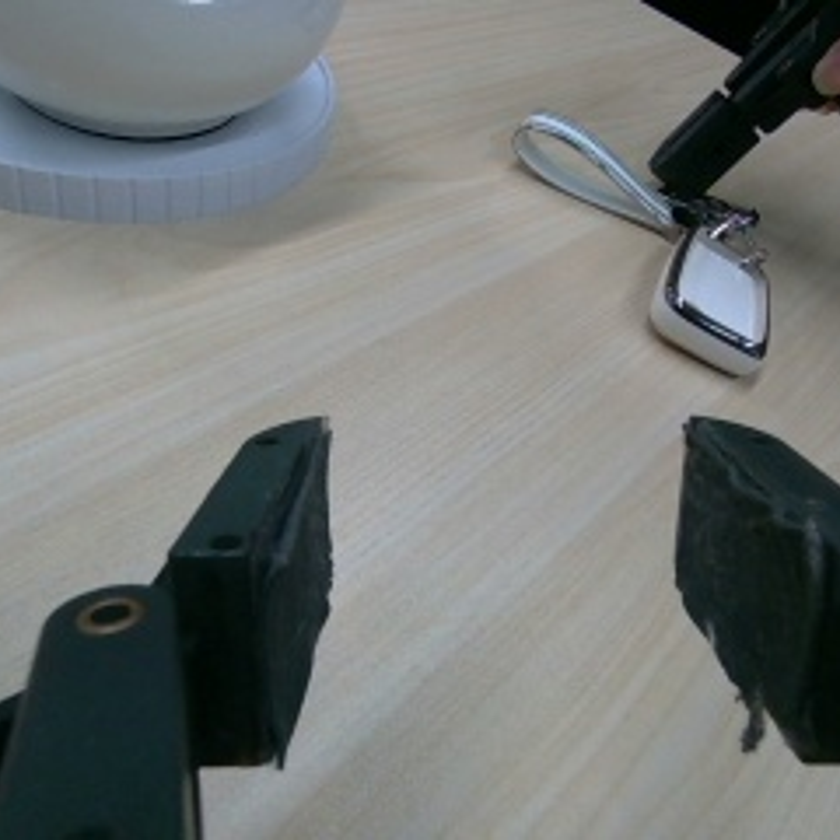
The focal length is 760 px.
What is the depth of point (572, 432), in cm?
22.1
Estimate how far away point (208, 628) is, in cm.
7.1
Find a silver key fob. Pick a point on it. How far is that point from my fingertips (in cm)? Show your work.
Where the fingertips would meet: at (509, 470), depth ≈ 11.4 cm
Silver key fob: at (708, 306), depth ≈ 26.2 cm
Ahead = object depth - fingertip depth = 26.2 - 11.4 = 14.8 cm
Right of the fingertips ≈ 8.2 cm
Down from the fingertips ≈ -4.7 cm
Total distance = √(ahead² + right² + down²) = √(14.8² + 8.2² + (-4.7)²) = 17.6 cm
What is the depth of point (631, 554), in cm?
19.6
